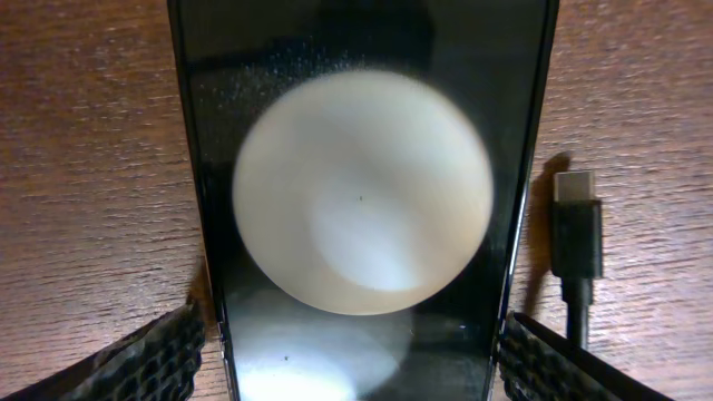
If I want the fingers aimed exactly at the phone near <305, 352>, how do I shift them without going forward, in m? 0.012 m left, then 0.003 m down
